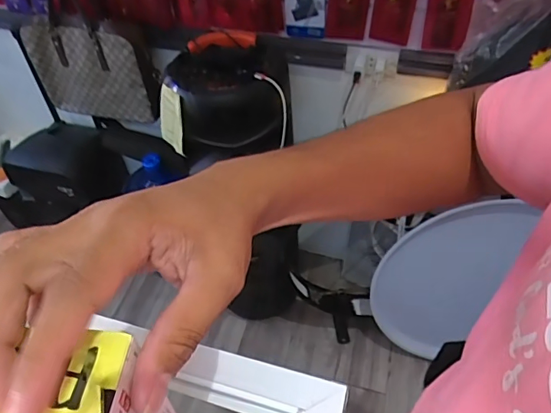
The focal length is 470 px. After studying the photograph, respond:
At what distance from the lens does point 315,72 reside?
112.9 centimetres

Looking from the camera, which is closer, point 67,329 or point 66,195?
point 67,329

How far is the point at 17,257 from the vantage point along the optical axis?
0.19 metres

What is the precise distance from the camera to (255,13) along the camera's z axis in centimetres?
99.4

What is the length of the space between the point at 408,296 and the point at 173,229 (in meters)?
1.12

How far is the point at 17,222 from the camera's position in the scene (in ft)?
5.49

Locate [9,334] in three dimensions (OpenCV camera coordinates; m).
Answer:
(-0.103, 0.050, 0.182)

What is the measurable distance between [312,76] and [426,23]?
0.930 ft

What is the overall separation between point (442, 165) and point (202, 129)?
2.169 feet

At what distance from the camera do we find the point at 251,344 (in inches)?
58.70

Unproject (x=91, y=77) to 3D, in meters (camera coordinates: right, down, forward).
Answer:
(-0.455, -0.318, 1.131)

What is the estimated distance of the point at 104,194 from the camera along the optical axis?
1.45 m

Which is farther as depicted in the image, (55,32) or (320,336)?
(320,336)

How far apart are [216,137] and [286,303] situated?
0.75 m

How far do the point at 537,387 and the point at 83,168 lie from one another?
1.36 meters

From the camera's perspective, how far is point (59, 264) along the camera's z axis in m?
0.20

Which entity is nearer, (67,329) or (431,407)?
(67,329)

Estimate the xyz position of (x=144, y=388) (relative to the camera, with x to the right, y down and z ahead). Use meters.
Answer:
(-0.055, 0.076, 0.200)

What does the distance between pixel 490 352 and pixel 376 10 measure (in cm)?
82.7

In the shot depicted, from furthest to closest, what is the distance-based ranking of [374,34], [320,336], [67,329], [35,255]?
[320,336] > [374,34] > [35,255] > [67,329]

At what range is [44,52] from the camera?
1.10m

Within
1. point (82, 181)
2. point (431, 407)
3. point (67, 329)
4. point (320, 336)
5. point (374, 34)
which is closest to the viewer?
point (67, 329)

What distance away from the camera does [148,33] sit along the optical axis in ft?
3.56
